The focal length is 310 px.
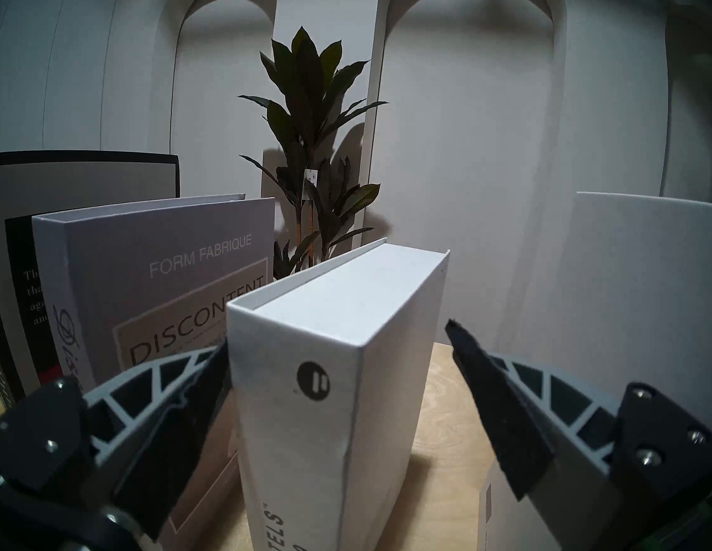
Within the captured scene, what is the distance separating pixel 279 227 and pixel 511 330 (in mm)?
1229

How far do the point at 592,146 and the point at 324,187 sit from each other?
3.668 ft

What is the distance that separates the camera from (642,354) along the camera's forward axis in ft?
0.30

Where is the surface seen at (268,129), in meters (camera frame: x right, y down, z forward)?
(-0.424, -0.704, 1.404)

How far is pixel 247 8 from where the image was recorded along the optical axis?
1423mm

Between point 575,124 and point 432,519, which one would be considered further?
point 575,124

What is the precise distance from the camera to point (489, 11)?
1.18 m

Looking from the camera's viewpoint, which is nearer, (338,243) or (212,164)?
(338,243)

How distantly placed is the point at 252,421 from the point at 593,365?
0.483 feet

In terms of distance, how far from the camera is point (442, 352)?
19.82 inches

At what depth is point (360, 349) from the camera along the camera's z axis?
0.261 ft

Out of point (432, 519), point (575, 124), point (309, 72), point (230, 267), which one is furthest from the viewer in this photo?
point (575, 124)

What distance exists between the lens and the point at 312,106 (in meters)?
1.09

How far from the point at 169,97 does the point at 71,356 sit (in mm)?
2158

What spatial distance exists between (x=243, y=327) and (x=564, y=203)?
1.43 m

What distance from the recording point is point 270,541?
0.12 metres

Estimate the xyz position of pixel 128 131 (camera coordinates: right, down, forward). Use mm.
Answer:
(-1356, -854, 1583)

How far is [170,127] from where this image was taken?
171.7 centimetres

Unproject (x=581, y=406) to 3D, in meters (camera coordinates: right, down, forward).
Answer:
(0.055, 0.032, 0.068)

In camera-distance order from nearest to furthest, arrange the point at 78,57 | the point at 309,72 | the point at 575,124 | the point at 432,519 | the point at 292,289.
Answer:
the point at 292,289 < the point at 432,519 < the point at 309,72 < the point at 575,124 < the point at 78,57

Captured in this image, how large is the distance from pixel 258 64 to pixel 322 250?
1094 mm

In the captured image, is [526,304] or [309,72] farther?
[526,304]

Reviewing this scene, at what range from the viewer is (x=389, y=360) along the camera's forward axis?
0.11 meters
